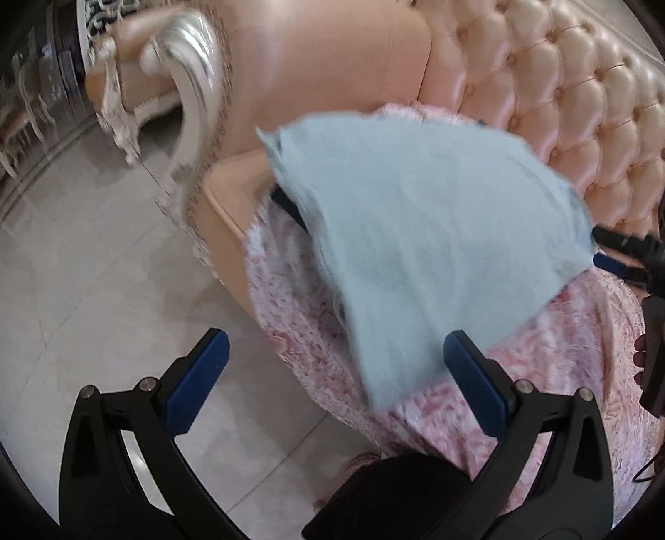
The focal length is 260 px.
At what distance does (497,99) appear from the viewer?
1.300ft

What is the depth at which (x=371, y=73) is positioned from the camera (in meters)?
0.333

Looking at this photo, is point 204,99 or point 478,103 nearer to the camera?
point 204,99

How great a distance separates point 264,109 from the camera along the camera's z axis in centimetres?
25.9

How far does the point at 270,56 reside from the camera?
214 mm

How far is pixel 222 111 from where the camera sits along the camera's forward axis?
0.778 ft

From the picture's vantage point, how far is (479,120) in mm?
454

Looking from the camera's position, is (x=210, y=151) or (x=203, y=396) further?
(x=210, y=151)

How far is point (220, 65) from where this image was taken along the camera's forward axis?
19.8 cm

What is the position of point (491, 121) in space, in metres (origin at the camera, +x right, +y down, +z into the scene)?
(0.358, -0.328, 0.438)

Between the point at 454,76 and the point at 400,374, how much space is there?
0.620 metres

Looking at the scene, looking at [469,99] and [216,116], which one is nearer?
[216,116]

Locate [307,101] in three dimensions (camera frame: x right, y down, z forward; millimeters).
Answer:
(-37, -217, 290)

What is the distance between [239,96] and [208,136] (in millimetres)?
61

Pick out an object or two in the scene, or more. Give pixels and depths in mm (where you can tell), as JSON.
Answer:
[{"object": "pink patterned cover", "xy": [552, 361]}, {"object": "light blue garment", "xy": [419, 232]}, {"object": "padded armrest", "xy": [332, 66], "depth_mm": 278}]

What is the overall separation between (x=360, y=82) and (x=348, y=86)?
3.0 cm

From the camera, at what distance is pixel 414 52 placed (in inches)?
15.17

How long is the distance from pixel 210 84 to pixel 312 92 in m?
0.136
